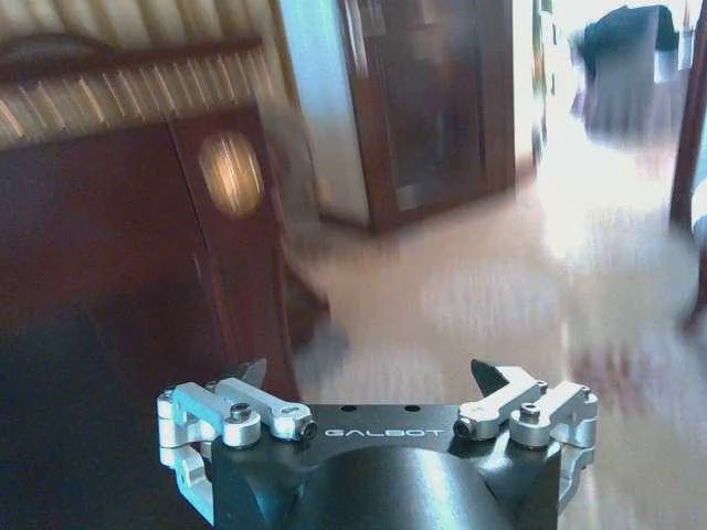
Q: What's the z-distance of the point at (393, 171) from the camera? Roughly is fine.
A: 191 cm from the camera.
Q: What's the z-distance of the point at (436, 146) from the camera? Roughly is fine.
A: 198 cm from the camera.
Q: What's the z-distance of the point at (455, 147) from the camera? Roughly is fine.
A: 202 cm from the camera.
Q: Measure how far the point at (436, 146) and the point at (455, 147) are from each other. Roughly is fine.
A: Around 10 cm, point to point.
